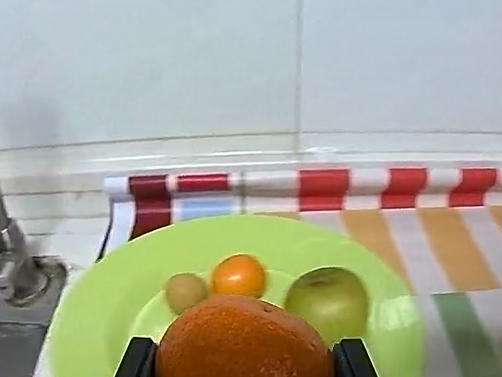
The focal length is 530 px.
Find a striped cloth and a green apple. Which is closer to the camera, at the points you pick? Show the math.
Striped cloth: pixel (423, 255), depth ≈ 38.8 cm
Green apple: pixel (326, 303), depth ≈ 28.3 cm
Depths: 28.3 < 38.8
Closer to the camera: green apple
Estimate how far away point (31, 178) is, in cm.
42.8
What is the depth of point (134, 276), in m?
0.353
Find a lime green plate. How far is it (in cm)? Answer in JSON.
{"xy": [96, 313], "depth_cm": 32.2}
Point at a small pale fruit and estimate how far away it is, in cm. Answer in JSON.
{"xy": [185, 289], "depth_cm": 32.6}
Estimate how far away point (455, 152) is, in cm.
44.0
